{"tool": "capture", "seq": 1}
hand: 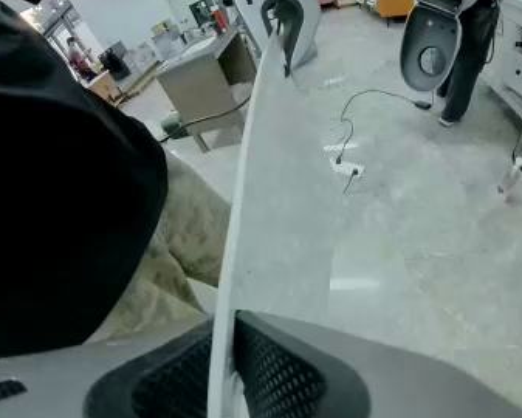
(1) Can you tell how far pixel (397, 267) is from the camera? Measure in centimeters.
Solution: 90.6
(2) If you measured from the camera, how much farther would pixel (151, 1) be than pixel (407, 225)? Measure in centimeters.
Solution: 211.6
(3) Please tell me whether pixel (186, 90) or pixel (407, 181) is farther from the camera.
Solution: pixel (186, 90)
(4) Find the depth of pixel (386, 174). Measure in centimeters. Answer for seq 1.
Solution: 116.4
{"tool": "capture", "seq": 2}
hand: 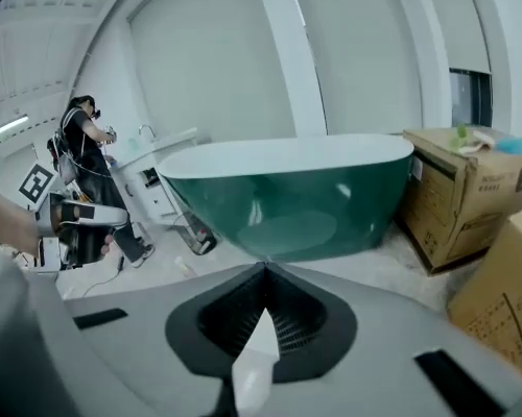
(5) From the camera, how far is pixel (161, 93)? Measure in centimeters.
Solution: 116.2
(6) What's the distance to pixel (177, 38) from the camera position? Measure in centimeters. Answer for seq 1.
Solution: 351.3
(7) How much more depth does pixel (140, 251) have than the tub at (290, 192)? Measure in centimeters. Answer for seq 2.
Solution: 59.2
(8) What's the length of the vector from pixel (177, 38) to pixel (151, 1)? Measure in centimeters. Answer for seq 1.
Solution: 91.4
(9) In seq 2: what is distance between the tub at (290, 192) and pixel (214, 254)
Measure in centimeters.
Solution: 76.8
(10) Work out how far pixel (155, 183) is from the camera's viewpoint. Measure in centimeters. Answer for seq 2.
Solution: 103.6
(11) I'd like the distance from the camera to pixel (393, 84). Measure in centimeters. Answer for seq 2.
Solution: 67.3
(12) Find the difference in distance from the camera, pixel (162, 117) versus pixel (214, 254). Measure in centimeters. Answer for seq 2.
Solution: 27.7
